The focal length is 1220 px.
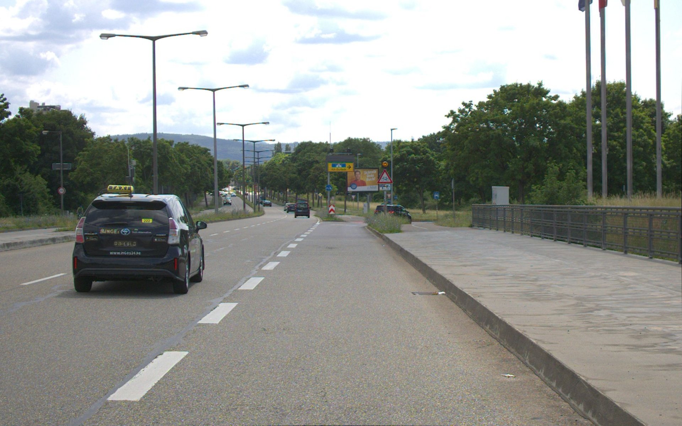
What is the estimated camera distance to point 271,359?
1111 cm

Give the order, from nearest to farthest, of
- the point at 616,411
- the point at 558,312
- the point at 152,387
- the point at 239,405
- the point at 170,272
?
the point at 616,411, the point at 239,405, the point at 152,387, the point at 558,312, the point at 170,272

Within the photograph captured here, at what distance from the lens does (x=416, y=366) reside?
35.0 feet

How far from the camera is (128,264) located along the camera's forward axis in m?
17.7

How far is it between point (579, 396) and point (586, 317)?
3.96m

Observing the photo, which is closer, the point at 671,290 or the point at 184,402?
the point at 184,402

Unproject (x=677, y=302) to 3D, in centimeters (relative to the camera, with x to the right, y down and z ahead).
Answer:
(399, 110, 1433)

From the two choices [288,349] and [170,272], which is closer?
[288,349]

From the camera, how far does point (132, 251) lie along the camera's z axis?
17611 millimetres

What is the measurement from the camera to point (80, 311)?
15.2 m

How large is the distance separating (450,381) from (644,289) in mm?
6996

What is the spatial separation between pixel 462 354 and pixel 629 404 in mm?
3949

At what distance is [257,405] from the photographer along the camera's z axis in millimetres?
8603

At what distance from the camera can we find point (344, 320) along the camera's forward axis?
14705mm

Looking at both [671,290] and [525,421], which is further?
[671,290]

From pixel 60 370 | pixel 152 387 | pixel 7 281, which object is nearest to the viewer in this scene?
pixel 152 387

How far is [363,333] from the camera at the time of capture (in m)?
13.4

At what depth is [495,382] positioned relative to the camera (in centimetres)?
988

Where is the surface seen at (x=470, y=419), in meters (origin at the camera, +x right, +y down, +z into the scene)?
(0.89, 1.42, 8.26)

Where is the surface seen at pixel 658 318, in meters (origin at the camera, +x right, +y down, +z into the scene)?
(3.30, 1.13, 12.58)

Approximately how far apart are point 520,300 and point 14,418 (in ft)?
27.5

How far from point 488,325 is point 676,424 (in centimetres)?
739

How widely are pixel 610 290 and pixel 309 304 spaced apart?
4.08 m
